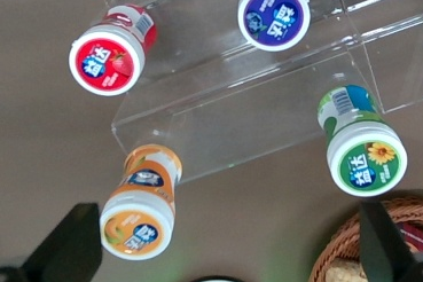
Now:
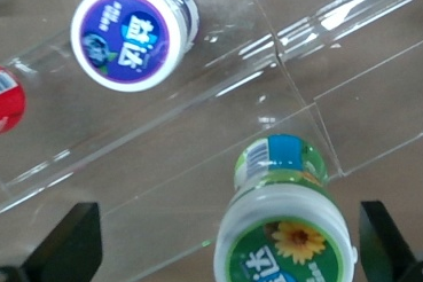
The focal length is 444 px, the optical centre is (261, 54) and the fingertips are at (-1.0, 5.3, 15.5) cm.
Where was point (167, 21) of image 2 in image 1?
[304, 10]
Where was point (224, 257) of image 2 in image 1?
[338, 158]
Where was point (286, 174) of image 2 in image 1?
[370, 115]
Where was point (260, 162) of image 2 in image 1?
[345, 103]
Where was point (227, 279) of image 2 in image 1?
[338, 169]
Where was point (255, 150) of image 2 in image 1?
[338, 94]
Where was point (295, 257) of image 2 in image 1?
[377, 161]
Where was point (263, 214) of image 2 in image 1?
[365, 138]
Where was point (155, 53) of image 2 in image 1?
[291, 29]
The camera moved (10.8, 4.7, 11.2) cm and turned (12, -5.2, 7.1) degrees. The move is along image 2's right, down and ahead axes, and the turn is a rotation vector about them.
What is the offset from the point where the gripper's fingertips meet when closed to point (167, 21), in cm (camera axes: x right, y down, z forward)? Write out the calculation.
Match in image 1: (304, 10)
Lens distortion: small
Corrected for the turn = (304, 10) rotated by (-12, 5.2, -7.1) degrees = (345, 96)
Shift in x = 345 - 167 = 178 px
Pixels from centre = 345 - 261 = 84 px
Depth = (focal length * move right - pixels from centre * move ahead) / shift = (444 * 10.8 - 84 * 11.2) / 178 = (4795.2 - 940.8) / 178 = 3854.4 / 178 = 21.7 cm
Right of the camera = (x - centre x) * depth / focal length = (167 - 261) * 21.7 / 444 = -4.6 cm
Down from the camera = (y - centre y) * depth / focal length = (21 - 54) * 21.7 / 444 = -1.6 cm
Offset = (right, down, depth) - fingertips = (-4.6, -1.6, 21.7) - (-1.0, 5.3, 15.5) = (-3.6, -6.9, 6.2) cm
Between the fingers? no
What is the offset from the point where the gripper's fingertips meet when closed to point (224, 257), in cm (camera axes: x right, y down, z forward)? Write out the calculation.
Match in image 1: (338, 158)
Lens distortion: small
Corrected for the turn = (338, 158) rotated by (-12, 5.2, -7.1) degrees = (407, 252)
Shift in x = 407 - 224 = 183 px
Pixels from centre = 407 - 261 = 146 px
Depth = (focal length * move right - pixels from centre * move ahead) / shift = (444 * 10.8 - 146 * 11.2) / 183 = (4795.2 - 1635.2) / 183 = 3160 / 183 = 17.3 cm
Right of the camera = (x - centre x) * depth / focal length = (224 - 261) * 17.3 / 444 = -1.4 cm
Down from the camera = (y - centre y) * depth / focal length = (257 - 54) * 17.3 / 444 = 7.9 cm
Offset = (right, down, depth) - fingertips = (-1.4, 7.9, 17.3) - (-1.0, 5.3, 15.5) = (-0.4, 2.6, 1.8) cm
Between the fingers? no
